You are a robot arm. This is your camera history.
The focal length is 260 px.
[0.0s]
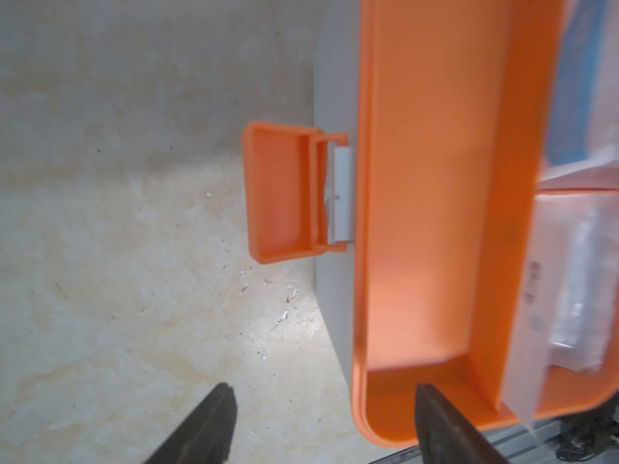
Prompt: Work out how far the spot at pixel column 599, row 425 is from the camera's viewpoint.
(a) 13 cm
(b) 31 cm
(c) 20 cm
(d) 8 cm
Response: (b)

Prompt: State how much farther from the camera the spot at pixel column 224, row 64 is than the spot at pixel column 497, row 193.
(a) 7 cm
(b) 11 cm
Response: (a)

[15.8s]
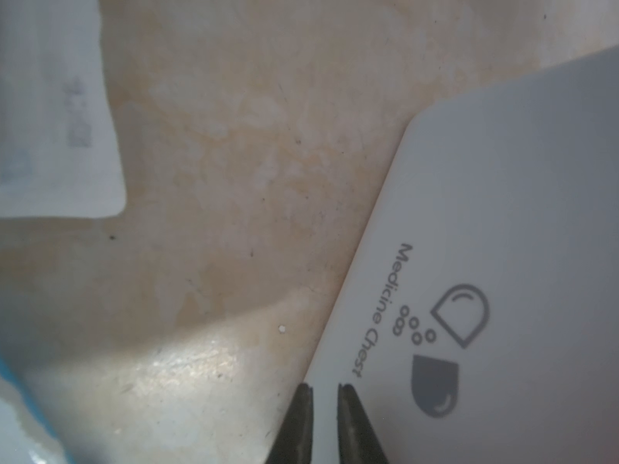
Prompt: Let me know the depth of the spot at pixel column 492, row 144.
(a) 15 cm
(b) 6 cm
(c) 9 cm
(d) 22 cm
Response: (c)

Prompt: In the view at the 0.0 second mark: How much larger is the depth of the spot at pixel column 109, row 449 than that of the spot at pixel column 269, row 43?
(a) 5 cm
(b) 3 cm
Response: (b)

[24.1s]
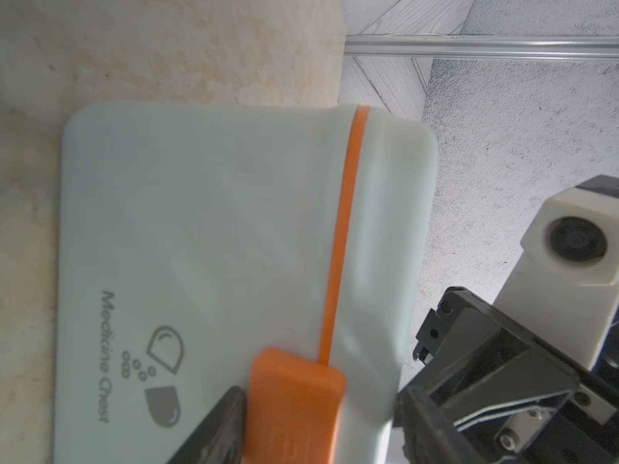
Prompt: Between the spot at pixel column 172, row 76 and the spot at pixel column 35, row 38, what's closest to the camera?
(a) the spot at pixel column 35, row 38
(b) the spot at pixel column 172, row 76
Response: (a)

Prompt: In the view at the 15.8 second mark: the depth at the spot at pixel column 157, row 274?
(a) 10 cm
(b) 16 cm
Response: (a)

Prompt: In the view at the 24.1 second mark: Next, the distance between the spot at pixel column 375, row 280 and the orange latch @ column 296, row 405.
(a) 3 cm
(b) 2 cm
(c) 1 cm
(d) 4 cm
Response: (d)

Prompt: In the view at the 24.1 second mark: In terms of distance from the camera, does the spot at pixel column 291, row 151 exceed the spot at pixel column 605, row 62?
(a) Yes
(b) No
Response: (b)

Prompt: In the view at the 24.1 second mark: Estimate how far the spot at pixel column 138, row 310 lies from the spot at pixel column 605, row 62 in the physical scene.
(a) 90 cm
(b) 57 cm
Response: (a)

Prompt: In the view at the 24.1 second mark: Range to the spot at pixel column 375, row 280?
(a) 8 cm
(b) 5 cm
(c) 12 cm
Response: (a)

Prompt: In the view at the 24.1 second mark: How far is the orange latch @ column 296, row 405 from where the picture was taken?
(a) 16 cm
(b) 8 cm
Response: (b)

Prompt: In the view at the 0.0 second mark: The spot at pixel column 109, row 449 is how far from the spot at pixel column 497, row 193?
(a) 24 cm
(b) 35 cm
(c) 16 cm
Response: (b)

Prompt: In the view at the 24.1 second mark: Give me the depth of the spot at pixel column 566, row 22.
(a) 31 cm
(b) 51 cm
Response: (b)

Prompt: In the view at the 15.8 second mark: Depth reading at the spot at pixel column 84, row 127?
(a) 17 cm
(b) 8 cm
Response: (b)

